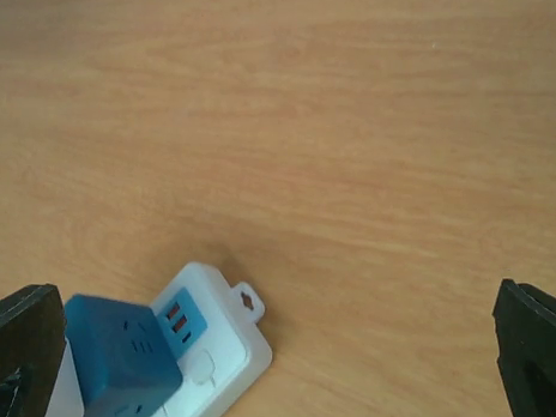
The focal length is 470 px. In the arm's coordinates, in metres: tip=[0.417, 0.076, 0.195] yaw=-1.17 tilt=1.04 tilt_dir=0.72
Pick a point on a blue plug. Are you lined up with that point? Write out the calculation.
Blue plug: at (127, 370)
Where the gripper would land if lowered straight down: (448, 367)
Error right in the image ≈ -0.148 m
Error up in the image ≈ -0.003 m
Image right, in the arm's axes = (cos(yaw), sin(yaw)) = (cos(-1.17), sin(-1.17)) = (0.390, -0.921)
Image up, in the arm's axes = (-sin(yaw), cos(yaw)) = (0.921, 0.390)
Move = error right × image right + error up × image up = -0.148 × (0.390, -0.921) + (-0.003) × (0.921, 0.390) = (-0.060, 0.135) m
Target = tip + move = (0.417, 0.076) + (-0.060, 0.135) = (0.357, 0.211) m
Length of the move = √((-0.060)² + 0.135²) = 0.148 m
Lined up (within 0.02 m)? 0.148 ≥ 0.02, so no
